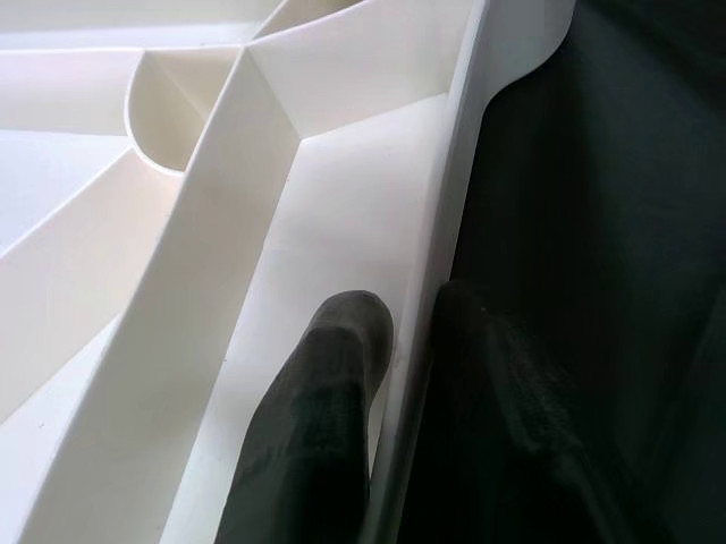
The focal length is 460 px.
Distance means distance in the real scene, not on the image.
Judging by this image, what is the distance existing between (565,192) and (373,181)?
0.198 ft

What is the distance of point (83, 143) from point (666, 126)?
0.226m

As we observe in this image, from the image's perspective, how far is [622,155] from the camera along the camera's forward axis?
143 mm

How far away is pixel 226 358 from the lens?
13.7cm

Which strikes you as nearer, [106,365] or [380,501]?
[380,501]

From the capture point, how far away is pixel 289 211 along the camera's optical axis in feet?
0.524

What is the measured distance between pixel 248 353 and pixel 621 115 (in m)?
0.141

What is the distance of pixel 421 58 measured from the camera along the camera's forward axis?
0.460ft

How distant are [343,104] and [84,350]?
12.1 cm

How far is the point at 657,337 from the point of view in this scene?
0.376 ft

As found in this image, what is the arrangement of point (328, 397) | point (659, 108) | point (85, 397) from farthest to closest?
point (659, 108) → point (85, 397) → point (328, 397)

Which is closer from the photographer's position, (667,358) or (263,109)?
(667,358)

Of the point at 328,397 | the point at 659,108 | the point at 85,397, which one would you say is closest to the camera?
the point at 328,397

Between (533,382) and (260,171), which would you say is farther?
(260,171)

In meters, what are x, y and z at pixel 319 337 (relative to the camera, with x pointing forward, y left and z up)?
(0.071, 0.007, -0.010)

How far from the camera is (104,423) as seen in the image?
3.95 inches

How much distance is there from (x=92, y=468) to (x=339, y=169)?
11.1 centimetres

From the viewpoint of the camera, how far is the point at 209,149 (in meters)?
0.136

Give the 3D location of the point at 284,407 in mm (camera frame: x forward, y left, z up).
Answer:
(63, 11, -19)

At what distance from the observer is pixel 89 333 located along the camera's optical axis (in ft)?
0.501

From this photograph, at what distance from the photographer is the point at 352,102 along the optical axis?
162 mm

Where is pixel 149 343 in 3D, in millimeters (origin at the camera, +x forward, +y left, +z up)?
(112, 53, -18)

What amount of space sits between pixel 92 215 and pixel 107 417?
0.079m
